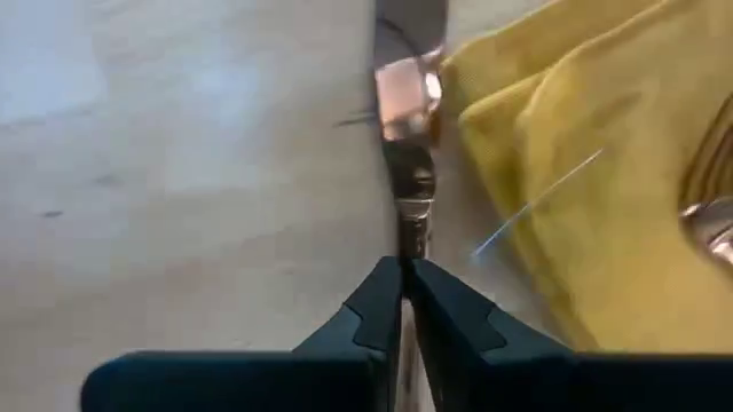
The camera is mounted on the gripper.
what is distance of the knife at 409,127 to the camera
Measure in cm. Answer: 9.6 cm.
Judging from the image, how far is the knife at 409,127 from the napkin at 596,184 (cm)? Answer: 5.3 cm.
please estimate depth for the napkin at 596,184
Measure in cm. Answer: 10.0 cm.
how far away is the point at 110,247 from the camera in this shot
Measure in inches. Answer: 3.8 in.
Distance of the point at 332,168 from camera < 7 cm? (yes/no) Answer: No.
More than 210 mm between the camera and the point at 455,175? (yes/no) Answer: No.
